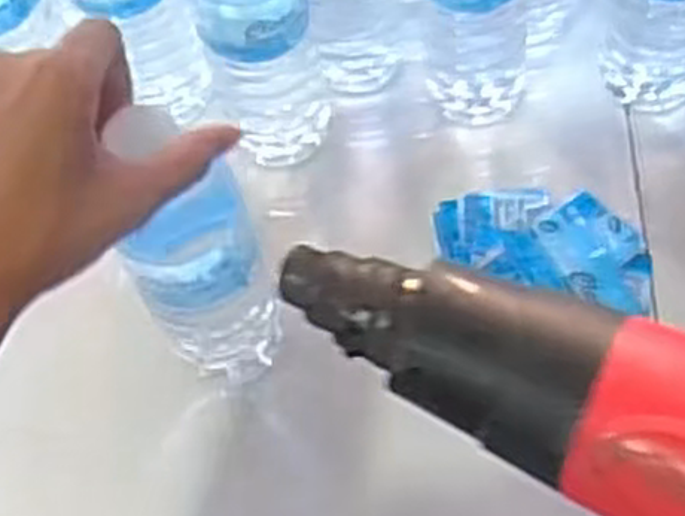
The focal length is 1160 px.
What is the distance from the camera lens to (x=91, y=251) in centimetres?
42.0

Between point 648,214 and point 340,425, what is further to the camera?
point 648,214

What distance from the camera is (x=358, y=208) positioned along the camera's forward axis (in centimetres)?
68.8

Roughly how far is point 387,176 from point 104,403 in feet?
0.683

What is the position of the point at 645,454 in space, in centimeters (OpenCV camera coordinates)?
(9.6, 6.2, 36.5)

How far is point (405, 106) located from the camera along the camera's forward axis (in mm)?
715

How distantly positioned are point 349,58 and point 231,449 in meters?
0.257

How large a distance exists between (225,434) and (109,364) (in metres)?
0.086

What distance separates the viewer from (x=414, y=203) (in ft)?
2.239

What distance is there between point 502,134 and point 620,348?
1.094ft

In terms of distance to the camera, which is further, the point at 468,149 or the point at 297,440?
the point at 468,149

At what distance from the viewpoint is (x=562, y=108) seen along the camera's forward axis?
703 mm

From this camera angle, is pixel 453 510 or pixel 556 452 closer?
pixel 556 452

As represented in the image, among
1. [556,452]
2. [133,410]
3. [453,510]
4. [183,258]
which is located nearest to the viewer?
[556,452]

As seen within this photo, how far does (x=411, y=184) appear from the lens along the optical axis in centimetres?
69.2

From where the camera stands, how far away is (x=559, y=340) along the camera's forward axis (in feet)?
1.260

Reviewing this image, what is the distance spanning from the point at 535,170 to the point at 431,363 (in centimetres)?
31.1

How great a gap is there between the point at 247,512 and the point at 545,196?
24.3cm

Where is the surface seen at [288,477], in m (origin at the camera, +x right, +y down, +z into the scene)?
(-0.027, 0.112, 0.602)

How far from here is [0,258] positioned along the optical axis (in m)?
0.398

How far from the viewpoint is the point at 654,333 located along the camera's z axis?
388 millimetres

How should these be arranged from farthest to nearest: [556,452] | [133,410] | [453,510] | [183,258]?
[133,410]
[453,510]
[183,258]
[556,452]

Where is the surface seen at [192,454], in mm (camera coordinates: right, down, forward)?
(-79, 103, 628)
